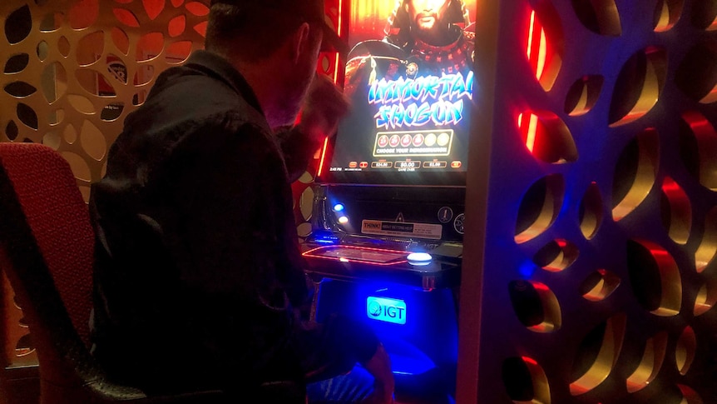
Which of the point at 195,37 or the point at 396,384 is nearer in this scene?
the point at 396,384

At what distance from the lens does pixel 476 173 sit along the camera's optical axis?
1.64ft

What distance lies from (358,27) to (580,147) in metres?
1.15

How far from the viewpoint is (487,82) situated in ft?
1.61

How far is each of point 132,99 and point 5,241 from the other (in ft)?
4.97

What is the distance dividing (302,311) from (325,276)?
25 cm

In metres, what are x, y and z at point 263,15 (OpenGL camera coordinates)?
(-0.20, 0.40, -1.00)

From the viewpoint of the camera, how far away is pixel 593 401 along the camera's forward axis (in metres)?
0.61

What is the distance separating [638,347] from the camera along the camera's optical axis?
2.11 feet

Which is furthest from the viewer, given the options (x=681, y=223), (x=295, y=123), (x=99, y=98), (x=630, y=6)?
(x=99, y=98)

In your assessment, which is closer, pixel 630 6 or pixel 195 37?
pixel 630 6

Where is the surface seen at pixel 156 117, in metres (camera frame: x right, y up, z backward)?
(-0.35, 0.15, -0.81)

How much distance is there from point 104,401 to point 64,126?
1.61 m

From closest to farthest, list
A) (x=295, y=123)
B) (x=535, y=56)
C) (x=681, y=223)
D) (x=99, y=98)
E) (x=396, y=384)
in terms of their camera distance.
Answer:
(x=681, y=223), (x=535, y=56), (x=396, y=384), (x=295, y=123), (x=99, y=98)

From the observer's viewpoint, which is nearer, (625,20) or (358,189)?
(625,20)

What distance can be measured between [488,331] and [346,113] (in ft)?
3.73

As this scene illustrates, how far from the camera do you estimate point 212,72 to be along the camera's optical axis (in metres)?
0.94

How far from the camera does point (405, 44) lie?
146cm

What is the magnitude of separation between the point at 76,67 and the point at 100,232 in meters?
1.46

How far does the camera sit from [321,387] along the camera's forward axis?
1.06m

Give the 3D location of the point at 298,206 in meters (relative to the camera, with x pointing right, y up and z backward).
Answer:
(-0.25, -0.02, -1.93)

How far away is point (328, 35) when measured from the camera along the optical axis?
1.18 metres

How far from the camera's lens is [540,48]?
3.37 ft
